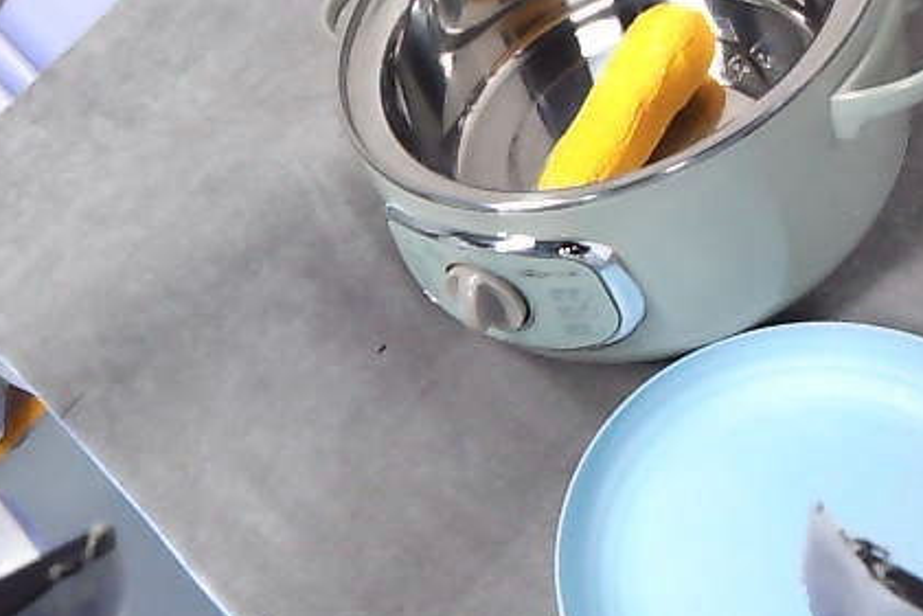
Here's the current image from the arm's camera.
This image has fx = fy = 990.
In the end effector's own frame, reaching the yellow corn at (658, 64) takes a move of 3.4 inches right, 1.4 inches up and 14.0 inches forward.
